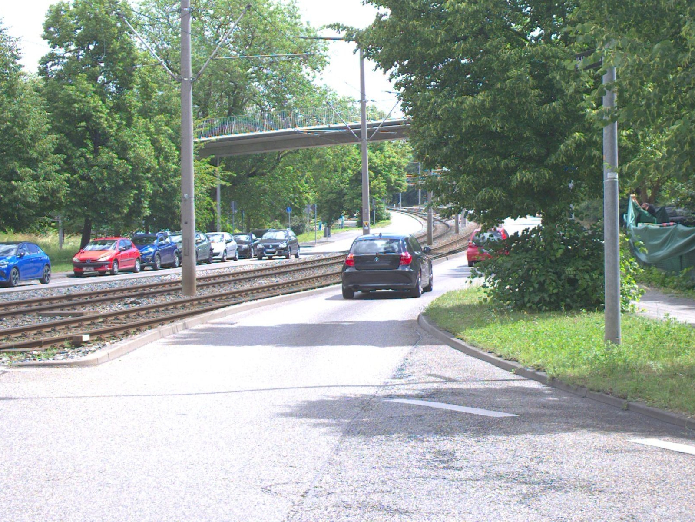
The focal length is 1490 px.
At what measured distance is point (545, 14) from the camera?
22.5 m

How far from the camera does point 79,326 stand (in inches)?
1032

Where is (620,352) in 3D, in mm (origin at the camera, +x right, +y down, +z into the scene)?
(2762, 921, 15047)

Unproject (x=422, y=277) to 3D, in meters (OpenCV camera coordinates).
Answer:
(1.59, 0.36, 31.60)

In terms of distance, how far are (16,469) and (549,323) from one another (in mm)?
11639

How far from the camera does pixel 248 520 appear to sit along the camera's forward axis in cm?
793

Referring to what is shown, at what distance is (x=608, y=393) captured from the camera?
43.8ft

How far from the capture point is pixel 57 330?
25325mm

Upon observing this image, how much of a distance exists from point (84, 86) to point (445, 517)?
5945 cm

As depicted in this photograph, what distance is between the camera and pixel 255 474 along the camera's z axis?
9320mm

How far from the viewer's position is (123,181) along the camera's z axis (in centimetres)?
6411

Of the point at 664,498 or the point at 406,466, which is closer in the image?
the point at 664,498

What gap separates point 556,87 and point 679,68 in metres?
8.53

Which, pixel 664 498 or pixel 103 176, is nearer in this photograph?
pixel 664 498

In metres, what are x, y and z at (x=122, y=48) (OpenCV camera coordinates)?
(-9.79, -9.18, 64.83)

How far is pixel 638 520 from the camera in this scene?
7945mm

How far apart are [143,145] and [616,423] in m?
55.1

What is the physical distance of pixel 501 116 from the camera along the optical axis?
2127 centimetres

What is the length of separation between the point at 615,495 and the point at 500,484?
0.73m

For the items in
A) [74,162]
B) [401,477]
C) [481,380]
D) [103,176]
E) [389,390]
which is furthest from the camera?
[103,176]

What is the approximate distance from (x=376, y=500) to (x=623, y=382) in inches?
225

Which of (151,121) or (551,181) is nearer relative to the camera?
(551,181)

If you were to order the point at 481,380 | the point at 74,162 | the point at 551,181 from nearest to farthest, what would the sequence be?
the point at 481,380 → the point at 551,181 → the point at 74,162
